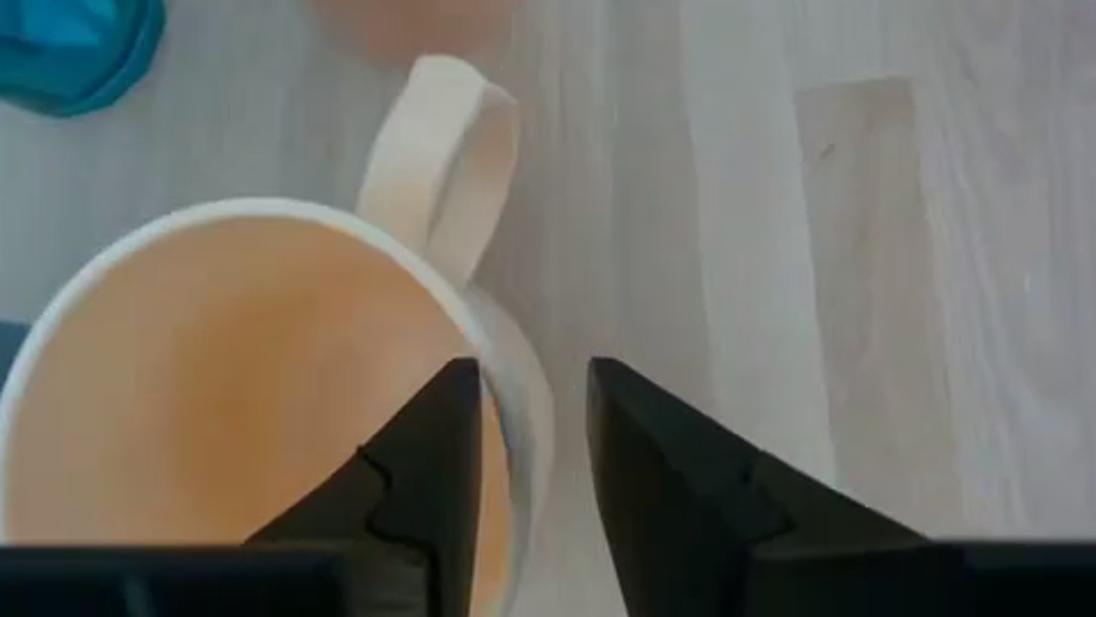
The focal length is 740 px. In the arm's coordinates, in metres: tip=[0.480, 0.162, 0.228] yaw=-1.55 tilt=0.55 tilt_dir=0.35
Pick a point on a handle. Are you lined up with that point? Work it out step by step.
Handle: pixel (446, 147)
Spot straight below the gripper: (572, 394)
Gap right in the picture: about -0.013 m
Gap up in the picture: about 0.039 m
Picture right, in the arm's axes = (cos(yaw), sin(yaw)) = (cos(-1.55), sin(-1.55)) = (0.021, -1.000)
Picture up, in the arm's axes = (-sin(yaw), cos(yaw)) = (1.000, 0.021)
Move = gap right * picture right + gap up * picture up = -0.013 * (0.021, -1.000) + 0.039 * (1.000, 0.021) = (0.039, 0.014) m
New position = tip + move = (0.480, 0.162) + (0.039, 0.014) = (0.519, 0.176) m
Length of the move = sqrt(0.039^2 + 0.014^2) = 0.041 m
Lined up (within 0.02 m)? 0.041 >= 0.02, so no
